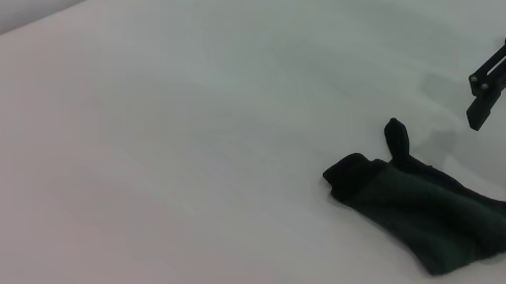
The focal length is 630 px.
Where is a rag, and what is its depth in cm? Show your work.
Position in the image: (436, 213)
Edges: (350, 154), (497, 253)
Size in pixels = √((497 − 350)² + (253 − 154)²) = 177 px
Actual size ≈ 11.4 cm
Depth = focal length × actual size / size in pixels = 630 × 11.4 / 177 = 40.6 cm
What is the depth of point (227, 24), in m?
0.622
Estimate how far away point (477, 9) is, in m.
0.790
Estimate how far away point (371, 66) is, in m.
0.611
